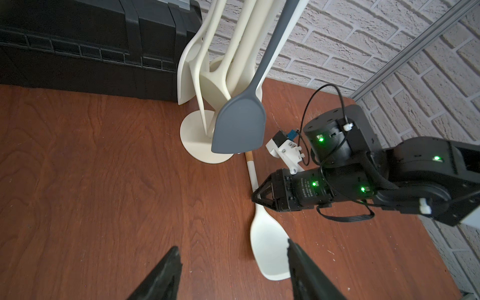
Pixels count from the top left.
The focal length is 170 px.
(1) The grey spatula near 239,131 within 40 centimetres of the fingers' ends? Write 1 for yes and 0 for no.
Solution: 1
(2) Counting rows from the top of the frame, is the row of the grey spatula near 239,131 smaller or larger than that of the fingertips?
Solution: Smaller
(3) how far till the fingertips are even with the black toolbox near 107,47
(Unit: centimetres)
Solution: Roughly 25.2 centimetres
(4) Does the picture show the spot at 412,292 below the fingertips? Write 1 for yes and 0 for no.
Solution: 1
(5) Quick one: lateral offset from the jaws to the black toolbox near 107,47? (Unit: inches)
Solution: 8.1 inches left
